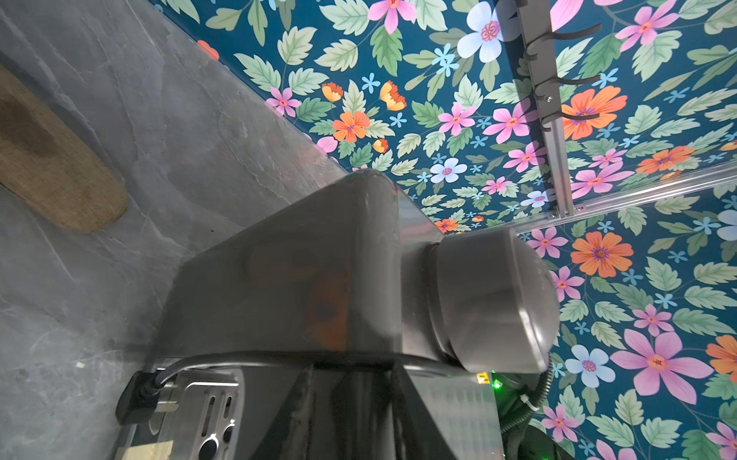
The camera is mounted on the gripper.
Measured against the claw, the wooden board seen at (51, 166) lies left.
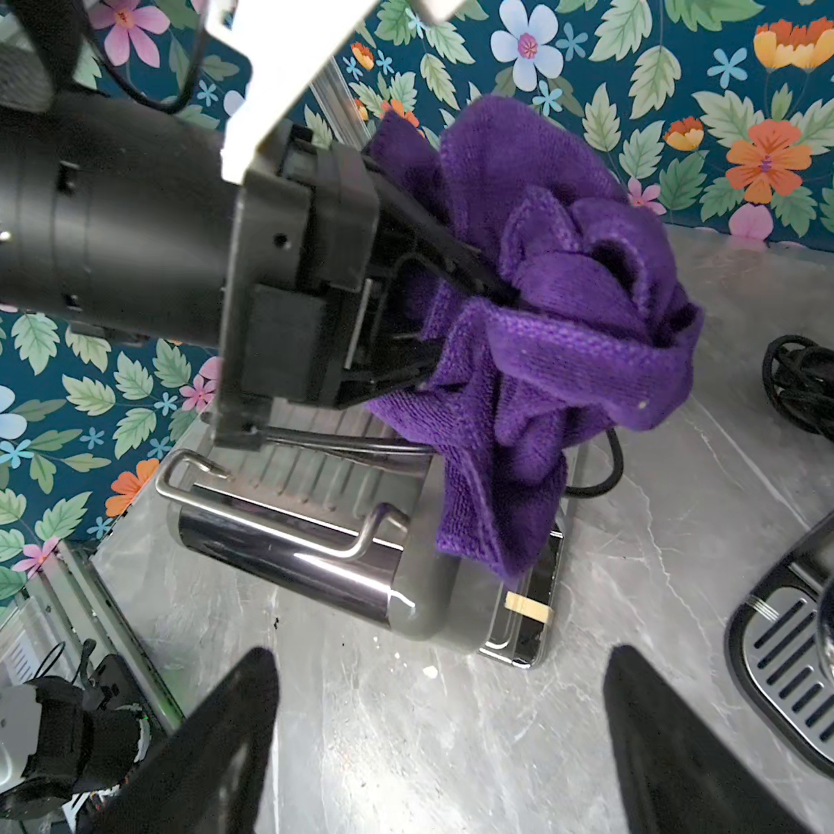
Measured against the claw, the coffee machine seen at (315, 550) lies left.
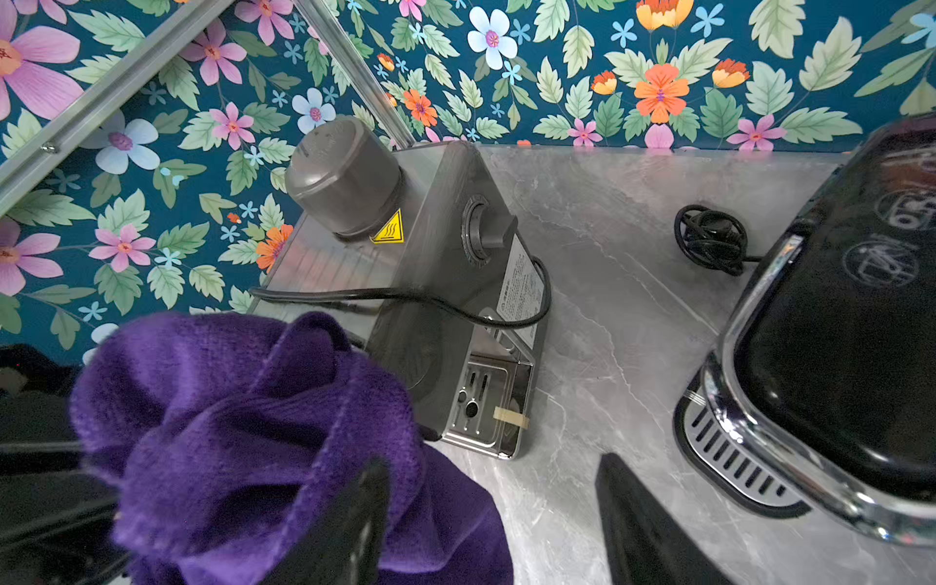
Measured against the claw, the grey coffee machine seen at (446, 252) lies left.
